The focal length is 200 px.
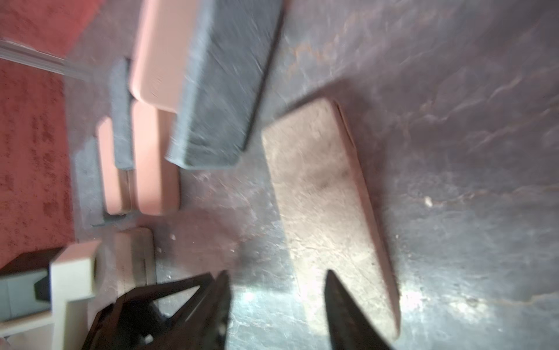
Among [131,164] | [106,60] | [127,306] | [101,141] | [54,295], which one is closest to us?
[54,295]

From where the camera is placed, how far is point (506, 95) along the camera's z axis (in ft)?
0.39

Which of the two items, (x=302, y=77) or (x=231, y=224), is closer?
(x=302, y=77)

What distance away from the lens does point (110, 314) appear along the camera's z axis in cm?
18.0

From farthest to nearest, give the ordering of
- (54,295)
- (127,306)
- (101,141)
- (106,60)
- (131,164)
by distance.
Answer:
(106,60), (101,141), (131,164), (127,306), (54,295)

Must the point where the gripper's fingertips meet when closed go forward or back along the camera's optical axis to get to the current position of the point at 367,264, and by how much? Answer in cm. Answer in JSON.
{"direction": "forward", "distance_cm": 3.6}

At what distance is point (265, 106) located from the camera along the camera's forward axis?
0.693 ft

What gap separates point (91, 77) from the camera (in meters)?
0.47

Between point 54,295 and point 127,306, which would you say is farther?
point 127,306

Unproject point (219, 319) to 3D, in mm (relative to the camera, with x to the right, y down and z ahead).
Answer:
(-24, 60, 85)

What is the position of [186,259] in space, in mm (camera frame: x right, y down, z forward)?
(-135, 122, 293)

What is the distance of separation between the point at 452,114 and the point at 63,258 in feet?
0.91

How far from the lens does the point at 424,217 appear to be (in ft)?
0.47

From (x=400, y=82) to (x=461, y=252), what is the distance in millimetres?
118

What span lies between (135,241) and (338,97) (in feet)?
1.18

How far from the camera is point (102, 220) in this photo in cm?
37.0

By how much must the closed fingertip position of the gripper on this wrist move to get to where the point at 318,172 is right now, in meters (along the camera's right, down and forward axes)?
(0.031, -0.050, 0.053)

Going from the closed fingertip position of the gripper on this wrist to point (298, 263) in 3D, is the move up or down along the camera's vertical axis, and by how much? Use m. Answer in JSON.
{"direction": "down", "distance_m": 0.018}

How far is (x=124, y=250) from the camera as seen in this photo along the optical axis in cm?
32.3

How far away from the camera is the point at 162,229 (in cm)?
32.3

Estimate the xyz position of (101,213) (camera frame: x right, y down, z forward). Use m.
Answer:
(-0.330, 0.074, 0.370)

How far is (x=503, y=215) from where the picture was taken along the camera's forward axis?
121 mm

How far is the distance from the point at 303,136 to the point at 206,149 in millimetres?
82

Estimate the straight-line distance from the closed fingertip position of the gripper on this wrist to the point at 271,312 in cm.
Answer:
15.2

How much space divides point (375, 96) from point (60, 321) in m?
0.27

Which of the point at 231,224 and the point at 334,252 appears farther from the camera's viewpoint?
the point at 231,224
